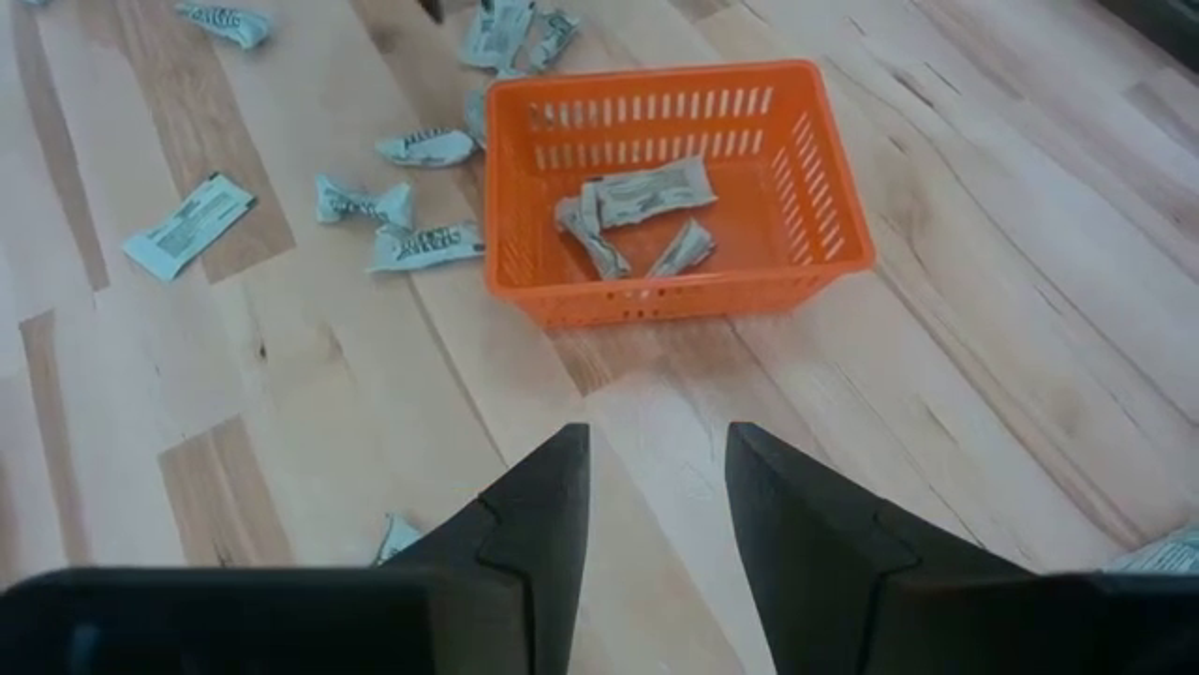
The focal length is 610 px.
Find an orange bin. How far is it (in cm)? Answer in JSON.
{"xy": [581, 128], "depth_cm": 30.0}
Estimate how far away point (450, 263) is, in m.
0.307
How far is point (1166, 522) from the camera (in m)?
0.252
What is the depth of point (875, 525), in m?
0.068
